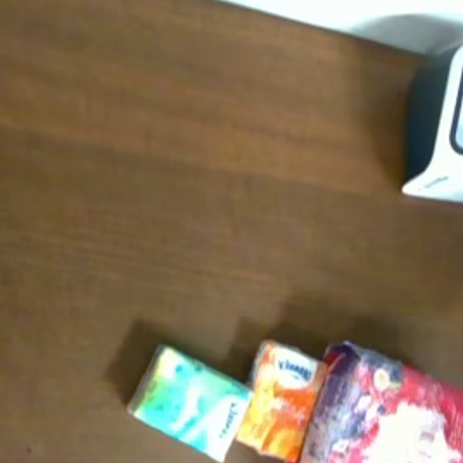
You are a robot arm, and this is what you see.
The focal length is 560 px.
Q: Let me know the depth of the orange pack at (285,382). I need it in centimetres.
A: 42.1 cm
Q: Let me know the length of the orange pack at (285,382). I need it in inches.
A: 3.1 in
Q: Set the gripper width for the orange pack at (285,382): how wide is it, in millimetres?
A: 47 mm
